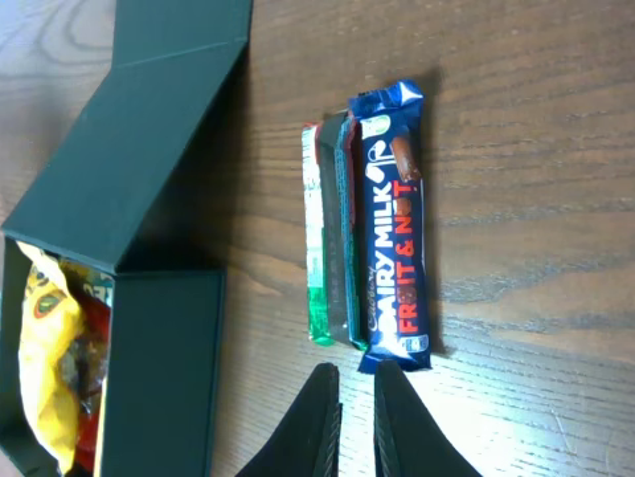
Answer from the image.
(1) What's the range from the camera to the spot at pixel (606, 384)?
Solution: 16.6 cm
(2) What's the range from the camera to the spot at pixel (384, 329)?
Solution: 21.2 cm
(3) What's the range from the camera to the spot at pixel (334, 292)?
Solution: 23.2 cm
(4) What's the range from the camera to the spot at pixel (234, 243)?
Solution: 31.5 cm
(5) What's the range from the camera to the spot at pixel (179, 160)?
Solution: 27.7 cm
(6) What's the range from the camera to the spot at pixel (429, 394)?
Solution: 21.7 cm
